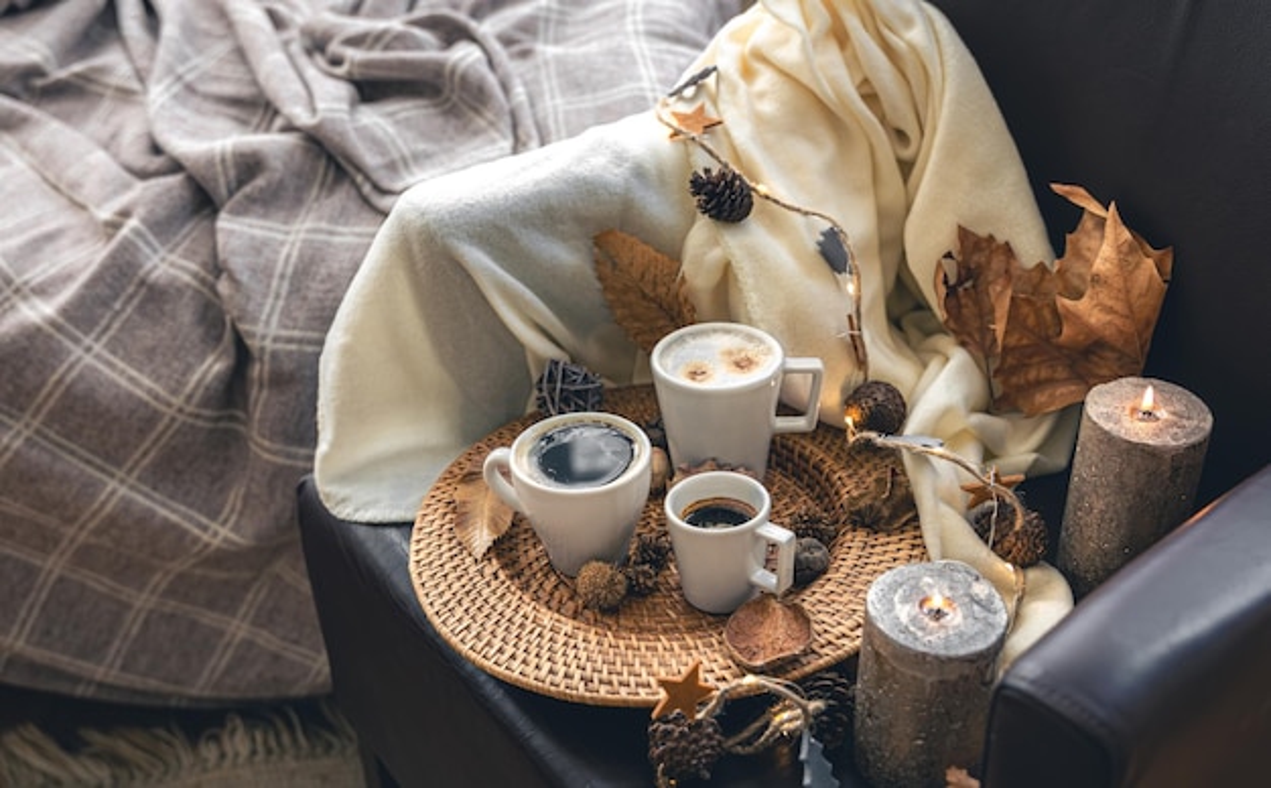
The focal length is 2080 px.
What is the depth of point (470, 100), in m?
1.71
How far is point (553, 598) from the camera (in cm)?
123.2
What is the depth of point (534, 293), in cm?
135.5
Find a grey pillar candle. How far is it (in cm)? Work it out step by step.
Location: (1129, 476)
Edge pixels: (1077, 594), (1172, 384)
Size in the image = √((1172 − 1077)² + (594 − 384)²) = 230 px
Real size ≈ 13.2 cm
Distance from the camera = focal length × real size ÷ size in the image = 2080 × 13.2 ÷ 230 = 119.4 cm
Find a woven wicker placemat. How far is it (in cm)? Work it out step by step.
Location: (658, 622)
Edge pixels: (427, 614), (918, 533)
Size in the image = √((918 − 427)² + (614 − 533)²) = 498 px
Real size ≈ 29.0 cm
Distance from the camera = focal length × real size ÷ size in the image = 2080 × 29.0 ÷ 498 = 121.1 cm
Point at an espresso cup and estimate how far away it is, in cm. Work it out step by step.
Location: (575, 484)
Edge pixels: (516, 437), (634, 531)
Size in the image = √((634 − 516)² + (531 − 437)²) = 151 px
Real size ≈ 8.8 cm
Distance from the camera = focal length × real size ÷ size in the image = 2080 × 8.8 ÷ 151 = 121.2 cm
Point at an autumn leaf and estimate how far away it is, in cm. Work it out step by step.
Location: (1056, 309)
Edge pixels: (961, 342), (1172, 265)
Size in the image = √((1172 − 961)² + (342 − 265)²) = 225 px
Real size ≈ 14.1 cm
Distance from the camera = focal length × real size ÷ size in the image = 2080 × 14.1 ÷ 225 = 130.3 cm
